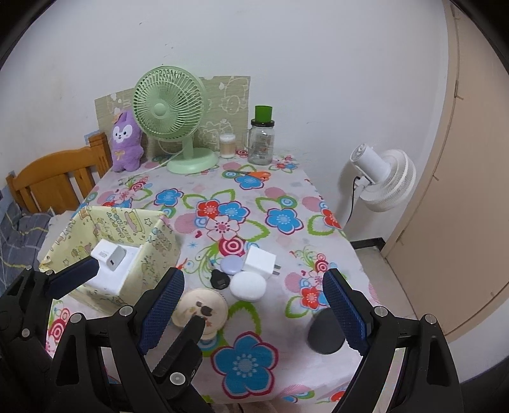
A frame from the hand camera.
Comparing how far the black key fob and the tabletop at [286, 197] are from the camera, the farther is the tabletop.
The green desk fan has a depth from the camera of 39.5cm.
In terms of distance to the camera, between the white oval case at [248, 286] and the purple plush toy the larger belongs to the purple plush toy.
The distance from the camera to the white carton is 27.0cm.
The distance between the lens and the white plug adapter is 29.5cm.
